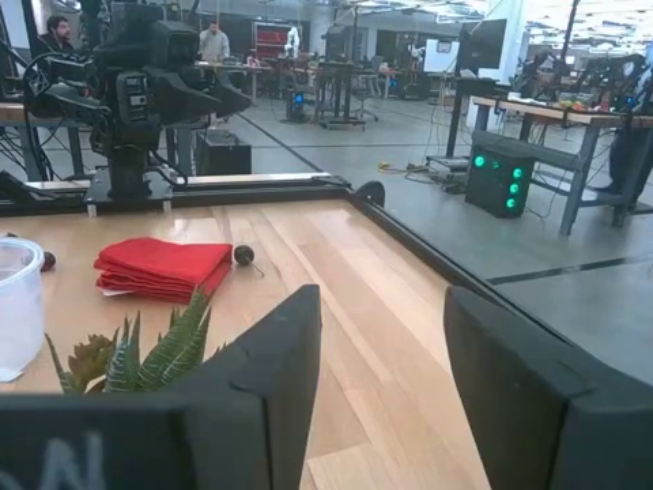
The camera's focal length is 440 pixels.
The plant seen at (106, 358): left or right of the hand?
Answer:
Left.
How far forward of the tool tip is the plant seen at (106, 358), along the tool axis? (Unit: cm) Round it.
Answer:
10 cm.
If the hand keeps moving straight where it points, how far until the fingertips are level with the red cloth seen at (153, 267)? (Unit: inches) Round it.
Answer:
13 in.
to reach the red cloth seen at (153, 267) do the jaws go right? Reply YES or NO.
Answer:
NO.
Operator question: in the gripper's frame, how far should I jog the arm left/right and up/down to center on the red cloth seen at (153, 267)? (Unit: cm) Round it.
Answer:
Left 21 cm, down 13 cm.
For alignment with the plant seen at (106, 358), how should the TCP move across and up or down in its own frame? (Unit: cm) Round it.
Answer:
Left 13 cm, down 8 cm.
